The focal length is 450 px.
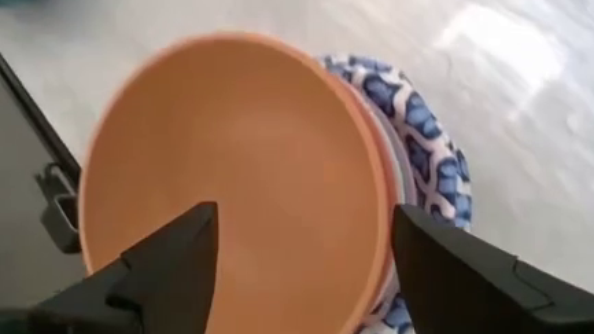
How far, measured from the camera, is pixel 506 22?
0.296m

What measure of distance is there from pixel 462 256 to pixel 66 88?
0.480 m

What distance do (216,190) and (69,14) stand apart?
34.8cm

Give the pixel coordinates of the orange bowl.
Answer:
[229, 199]

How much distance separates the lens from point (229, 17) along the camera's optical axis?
38.2 centimetres

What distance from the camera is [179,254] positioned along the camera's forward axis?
75 millimetres

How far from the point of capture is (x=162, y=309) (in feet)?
0.216

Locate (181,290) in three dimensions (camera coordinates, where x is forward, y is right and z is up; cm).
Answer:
(7.5, -2.0, -2.1)

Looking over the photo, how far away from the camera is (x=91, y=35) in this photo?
44.7 cm

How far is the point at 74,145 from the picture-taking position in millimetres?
443

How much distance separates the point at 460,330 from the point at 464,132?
0.801 ft

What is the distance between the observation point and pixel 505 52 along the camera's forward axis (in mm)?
295

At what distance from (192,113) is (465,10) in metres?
0.203

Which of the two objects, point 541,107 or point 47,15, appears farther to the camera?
point 47,15

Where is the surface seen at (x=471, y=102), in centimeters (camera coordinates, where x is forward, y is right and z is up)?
(30.1, 11.5, 4.3)

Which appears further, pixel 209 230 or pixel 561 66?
pixel 561 66

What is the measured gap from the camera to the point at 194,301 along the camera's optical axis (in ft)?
0.269

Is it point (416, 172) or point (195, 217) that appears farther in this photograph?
point (416, 172)
